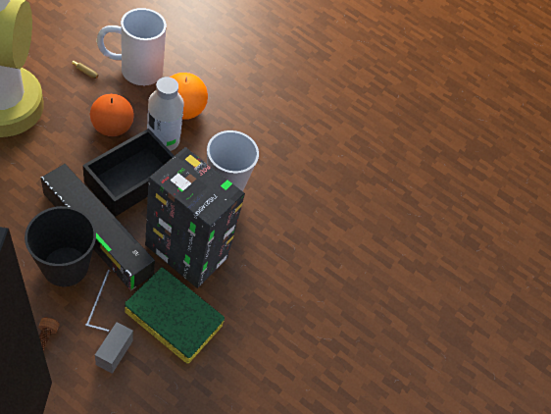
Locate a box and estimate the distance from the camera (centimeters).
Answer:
(191, 216), 80.6 centimeters

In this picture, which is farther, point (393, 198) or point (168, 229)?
point (393, 198)

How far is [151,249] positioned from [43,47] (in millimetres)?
401

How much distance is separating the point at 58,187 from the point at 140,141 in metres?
0.143

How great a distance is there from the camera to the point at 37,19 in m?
1.132

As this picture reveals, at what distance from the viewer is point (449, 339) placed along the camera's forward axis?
0.963 meters

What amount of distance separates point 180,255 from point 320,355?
0.227 meters

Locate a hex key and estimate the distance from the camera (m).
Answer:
[95,305], 0.893 m

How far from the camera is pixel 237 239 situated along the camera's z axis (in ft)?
3.232

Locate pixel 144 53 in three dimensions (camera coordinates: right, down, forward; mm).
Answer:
(-197, -231, 1039)

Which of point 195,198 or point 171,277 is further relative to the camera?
point 171,277

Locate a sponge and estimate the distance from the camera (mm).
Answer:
[174, 315], 881 mm

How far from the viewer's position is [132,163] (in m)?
1.016

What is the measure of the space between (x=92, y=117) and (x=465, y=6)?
2.542ft

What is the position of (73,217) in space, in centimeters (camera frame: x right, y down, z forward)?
(-25.6, 1.3, 87.8)

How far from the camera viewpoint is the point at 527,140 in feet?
3.911

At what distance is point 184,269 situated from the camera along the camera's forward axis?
91.9 centimetres

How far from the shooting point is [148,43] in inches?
40.29

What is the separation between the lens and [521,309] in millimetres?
1010

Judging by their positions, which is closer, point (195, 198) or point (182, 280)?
point (195, 198)
